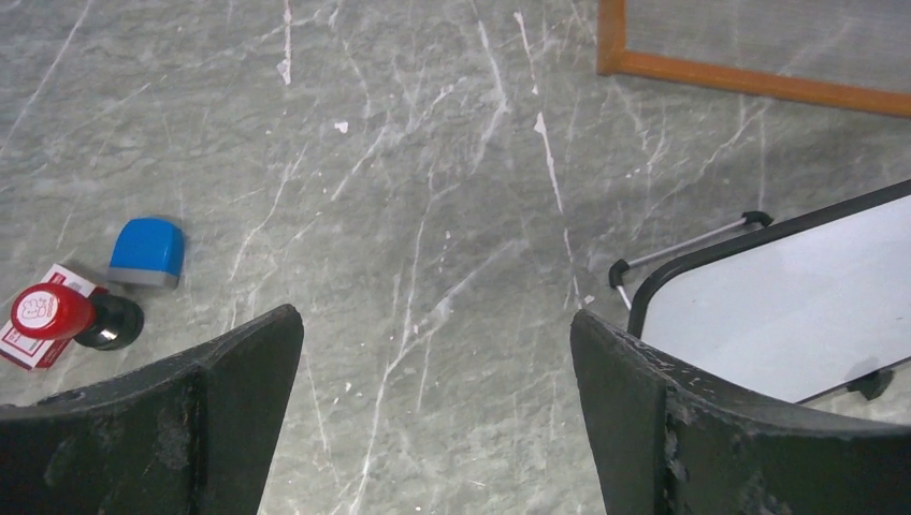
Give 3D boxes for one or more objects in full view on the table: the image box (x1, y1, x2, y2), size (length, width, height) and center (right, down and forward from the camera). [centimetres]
- red and black marker: [11, 283, 144, 350]; [3.8, 3.7, 7.6]; [-25.3, 4.1, 31.6] cm
- blue whiteboard eraser: [107, 218, 185, 289]; [5.1, 4.7, 2.2]; [-23.5, -0.2, 35.7] cm

